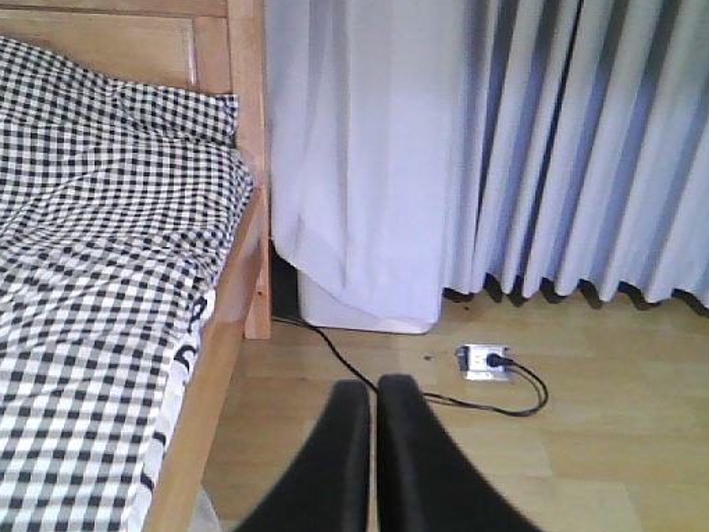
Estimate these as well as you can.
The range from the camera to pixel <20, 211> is 1.04 metres.
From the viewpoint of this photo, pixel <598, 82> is 1.58 metres away.
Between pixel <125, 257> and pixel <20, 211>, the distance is 0.28 metres.
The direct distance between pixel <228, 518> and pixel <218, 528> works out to 0.03 metres.
